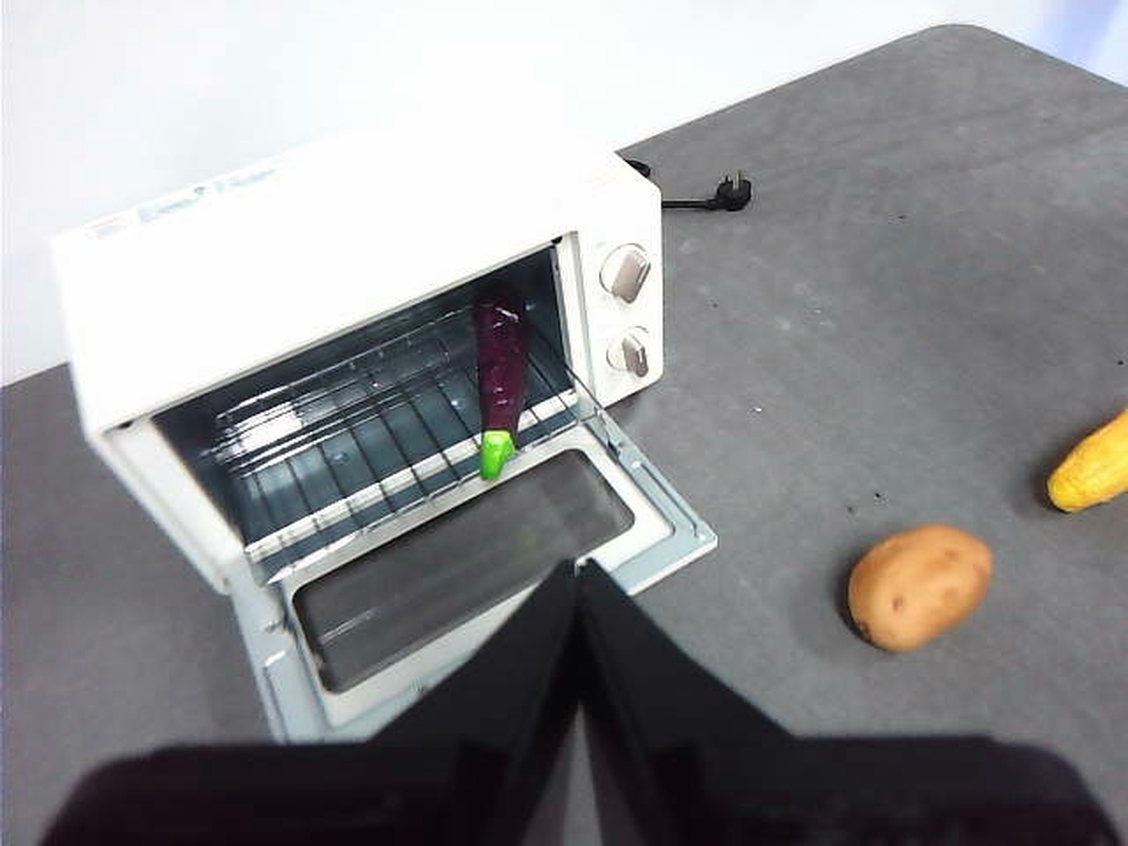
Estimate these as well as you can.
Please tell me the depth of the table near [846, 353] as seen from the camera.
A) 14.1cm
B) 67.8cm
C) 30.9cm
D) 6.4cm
B
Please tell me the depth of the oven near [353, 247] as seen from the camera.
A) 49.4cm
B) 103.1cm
A
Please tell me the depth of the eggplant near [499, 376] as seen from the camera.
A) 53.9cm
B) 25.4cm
A
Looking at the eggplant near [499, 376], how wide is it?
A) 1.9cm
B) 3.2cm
B
